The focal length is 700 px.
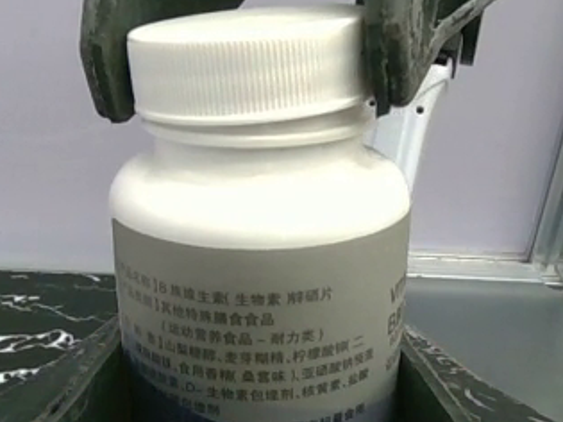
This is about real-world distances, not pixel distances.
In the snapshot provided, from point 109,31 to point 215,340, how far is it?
0.173 ft

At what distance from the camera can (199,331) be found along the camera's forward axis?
0.104 m

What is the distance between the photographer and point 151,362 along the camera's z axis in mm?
112

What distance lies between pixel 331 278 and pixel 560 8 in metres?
0.699

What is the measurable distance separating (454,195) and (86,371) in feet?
2.455

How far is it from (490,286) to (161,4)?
0.727 m

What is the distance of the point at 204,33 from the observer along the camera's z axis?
0.099 metres

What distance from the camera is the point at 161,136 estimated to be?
0.342 ft

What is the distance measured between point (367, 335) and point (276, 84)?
41 millimetres

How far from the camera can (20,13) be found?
0.718 metres

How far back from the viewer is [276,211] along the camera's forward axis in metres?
0.099

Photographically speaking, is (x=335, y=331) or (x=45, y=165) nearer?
(x=335, y=331)

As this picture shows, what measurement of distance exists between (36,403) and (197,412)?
2.6cm

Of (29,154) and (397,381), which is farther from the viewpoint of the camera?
(29,154)

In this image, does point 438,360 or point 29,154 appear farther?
point 29,154

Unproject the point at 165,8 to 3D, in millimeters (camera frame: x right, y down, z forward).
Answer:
(-22, -38, 133)

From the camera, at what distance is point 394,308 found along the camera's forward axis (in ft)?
0.377

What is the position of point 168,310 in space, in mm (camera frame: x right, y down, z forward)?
(-17, 15, 106)

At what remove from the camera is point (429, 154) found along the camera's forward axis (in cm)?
79.5

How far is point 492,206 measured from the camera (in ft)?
2.706

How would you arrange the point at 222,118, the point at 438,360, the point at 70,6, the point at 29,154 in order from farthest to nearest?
1. the point at 29,154
2. the point at 70,6
3. the point at 438,360
4. the point at 222,118

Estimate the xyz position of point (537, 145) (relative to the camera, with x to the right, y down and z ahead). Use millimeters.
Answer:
(284, -72, 784)

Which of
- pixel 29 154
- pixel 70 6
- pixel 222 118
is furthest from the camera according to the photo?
pixel 29 154
